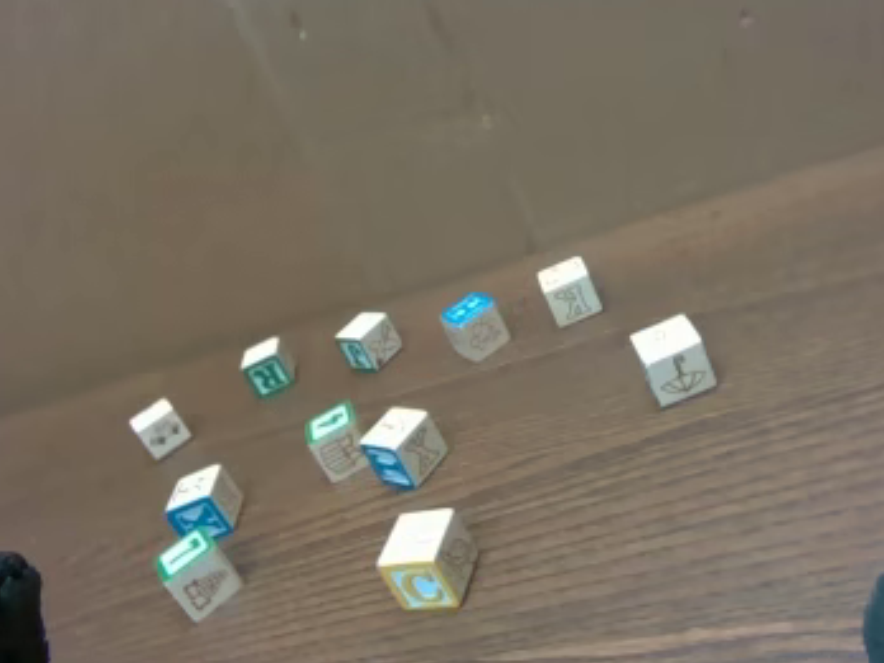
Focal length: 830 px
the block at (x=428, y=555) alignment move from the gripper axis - 0.021 metres to the left / 0.173 metres down
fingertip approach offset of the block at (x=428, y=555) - 0.201 metres
